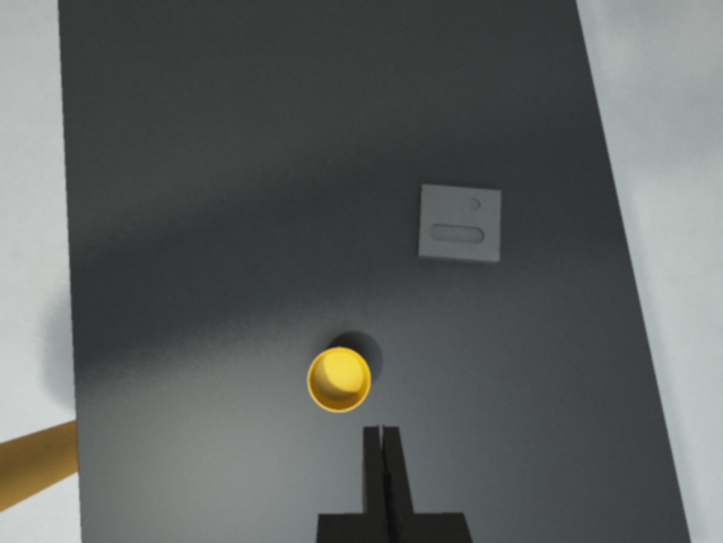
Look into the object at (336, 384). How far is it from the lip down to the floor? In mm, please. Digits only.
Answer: 36
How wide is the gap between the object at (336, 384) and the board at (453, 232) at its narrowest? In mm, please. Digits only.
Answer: 113
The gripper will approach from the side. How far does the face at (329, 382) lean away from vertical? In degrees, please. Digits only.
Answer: 90
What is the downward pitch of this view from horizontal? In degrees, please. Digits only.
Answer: 81
